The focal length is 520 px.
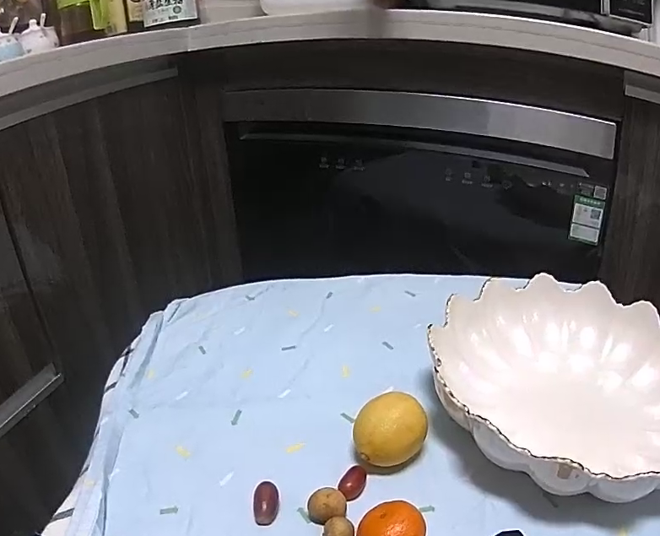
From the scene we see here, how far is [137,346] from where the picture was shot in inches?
20.69

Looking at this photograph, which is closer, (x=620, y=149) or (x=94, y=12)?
(x=620, y=149)

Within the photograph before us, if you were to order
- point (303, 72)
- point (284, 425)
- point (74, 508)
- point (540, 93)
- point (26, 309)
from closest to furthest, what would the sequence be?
point (74, 508) < point (284, 425) < point (26, 309) < point (540, 93) < point (303, 72)

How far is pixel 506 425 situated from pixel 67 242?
1.809 feet

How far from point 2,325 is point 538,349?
1.957 ft

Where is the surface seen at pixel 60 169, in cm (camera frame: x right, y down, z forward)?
(-32.7, -13.8, 57.8)

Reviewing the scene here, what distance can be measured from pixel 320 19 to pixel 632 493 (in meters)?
0.641

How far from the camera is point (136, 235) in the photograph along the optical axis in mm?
727

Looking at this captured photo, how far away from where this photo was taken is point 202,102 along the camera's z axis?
807mm

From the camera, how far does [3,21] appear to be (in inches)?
28.63

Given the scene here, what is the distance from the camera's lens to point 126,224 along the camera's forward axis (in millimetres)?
705

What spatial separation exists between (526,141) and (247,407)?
494 mm

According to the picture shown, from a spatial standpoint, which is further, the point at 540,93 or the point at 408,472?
the point at 540,93

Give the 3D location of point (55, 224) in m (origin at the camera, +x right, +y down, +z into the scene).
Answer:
(-0.336, -0.068, 0.582)

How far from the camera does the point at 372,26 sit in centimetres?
63.1

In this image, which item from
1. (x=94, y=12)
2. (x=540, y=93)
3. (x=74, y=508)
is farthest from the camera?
(x=94, y=12)

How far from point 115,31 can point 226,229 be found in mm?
461

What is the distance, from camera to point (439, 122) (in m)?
0.685

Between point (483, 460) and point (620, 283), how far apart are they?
0.430m

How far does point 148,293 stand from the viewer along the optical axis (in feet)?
2.533

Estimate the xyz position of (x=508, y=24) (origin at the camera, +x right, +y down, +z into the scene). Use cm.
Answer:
(22.2, -30.8, 56.4)

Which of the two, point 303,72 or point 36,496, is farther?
point 303,72

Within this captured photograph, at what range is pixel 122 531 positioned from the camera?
31.7cm
